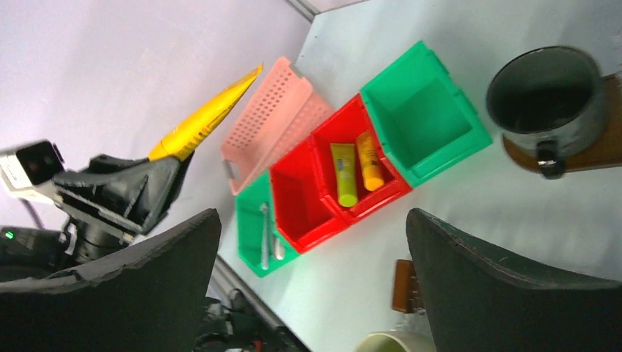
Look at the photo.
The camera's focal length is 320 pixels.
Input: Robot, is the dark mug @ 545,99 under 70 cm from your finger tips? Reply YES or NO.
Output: YES
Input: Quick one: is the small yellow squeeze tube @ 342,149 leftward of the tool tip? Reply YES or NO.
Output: NO
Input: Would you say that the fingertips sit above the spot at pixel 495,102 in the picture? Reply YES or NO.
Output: NO.
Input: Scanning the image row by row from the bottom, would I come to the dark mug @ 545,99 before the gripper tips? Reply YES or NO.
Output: NO.
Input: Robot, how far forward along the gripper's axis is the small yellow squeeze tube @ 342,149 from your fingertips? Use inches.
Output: 12.6 in more.
